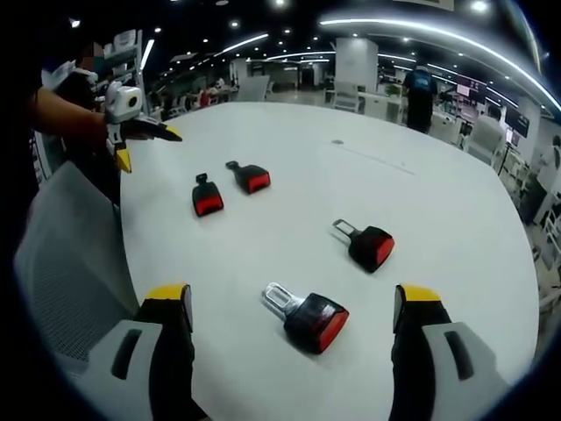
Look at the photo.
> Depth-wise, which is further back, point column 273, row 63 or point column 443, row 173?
Point column 273, row 63.
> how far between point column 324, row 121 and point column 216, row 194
73 cm.
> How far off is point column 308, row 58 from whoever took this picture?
447 cm.
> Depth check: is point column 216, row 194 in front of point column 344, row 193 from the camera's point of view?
Yes.
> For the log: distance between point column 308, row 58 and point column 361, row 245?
644 cm.
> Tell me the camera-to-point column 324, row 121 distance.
83 cm.
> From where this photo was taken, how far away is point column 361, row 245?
22 cm.
